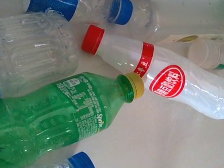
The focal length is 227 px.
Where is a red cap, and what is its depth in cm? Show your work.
Location: (92, 39)
Edges: (87, 52), (98, 26)
Size in pixels = √((98 - 87)² + (52 - 26)²) = 28 px
Real size ≈ 3.0 cm
Depth = focal length · real size / size in pixels = 227 · 3.0 / 28 = 24.3 cm
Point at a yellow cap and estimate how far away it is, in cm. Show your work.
Location: (137, 85)
Edges: (132, 73), (141, 96)
Size in pixels = √((141 - 132)² + (96 - 73)²) = 25 px
Real size ≈ 2.7 cm
Depth = focal length · real size / size in pixels = 227 · 2.7 / 25 = 24.5 cm
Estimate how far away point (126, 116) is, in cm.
28.0
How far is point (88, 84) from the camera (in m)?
0.20
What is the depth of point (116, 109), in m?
0.23
